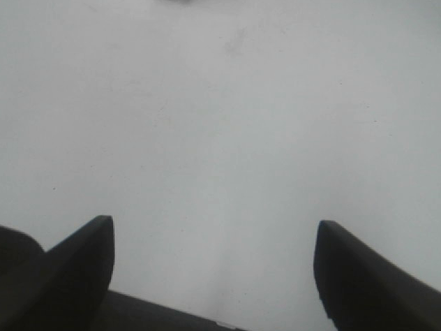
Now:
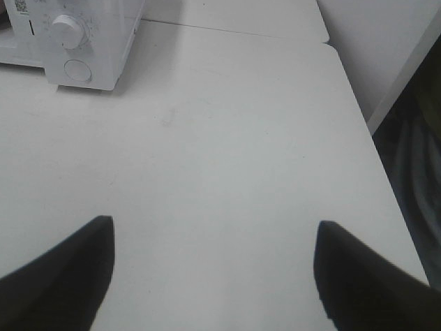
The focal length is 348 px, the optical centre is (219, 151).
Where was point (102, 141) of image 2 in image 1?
[160, 55]
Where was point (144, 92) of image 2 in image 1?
[214, 2]
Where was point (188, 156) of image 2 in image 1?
[248, 91]
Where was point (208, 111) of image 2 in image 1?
[282, 41]
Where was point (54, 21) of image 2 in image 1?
out of view
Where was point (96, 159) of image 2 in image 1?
[151, 75]
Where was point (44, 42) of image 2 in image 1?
out of view
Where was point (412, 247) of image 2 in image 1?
out of view
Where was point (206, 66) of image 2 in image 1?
out of view
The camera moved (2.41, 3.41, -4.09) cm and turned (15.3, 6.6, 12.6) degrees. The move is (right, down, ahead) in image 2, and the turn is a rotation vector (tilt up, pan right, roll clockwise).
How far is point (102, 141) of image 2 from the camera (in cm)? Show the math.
Match in image 1: (160, 55)
Lens distortion: small
Corrected for the turn = (160, 55) rotated by (-15.3, -6.6, -12.6) degrees = (111, 168)
Parallax in y = 168 - 141 = 27 px
Pixels from centre = 168 - 151 = 17 px
Depth = (focal length * move down - pixels from centre * move ahead) / parallax = (348 * 3.41 - 17 * (-4.09)) / 27 = (1186.68 - (-69.53)) / 27 = 1256.21 / 27 = 46.5 cm
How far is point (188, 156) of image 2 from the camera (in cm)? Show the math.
Match in image 1: (248, 91)
Lens distortion: small
Corrected for the turn = (248, 91) rotated by (-15.3, -6.6, -12.6) degrees = (204, 184)
Parallax in y = 184 - 156 = 28 px
Pixels from centre = 184 - 151 = 33 px
Depth = (focal length * move down - pixels from centre * move ahead) / parallax = (348 * 3.41 - 33 * (-4.09)) / 28 = (1186.68 - (-134.97)) / 28 = 1321.65 / 28 = 47.2 cm
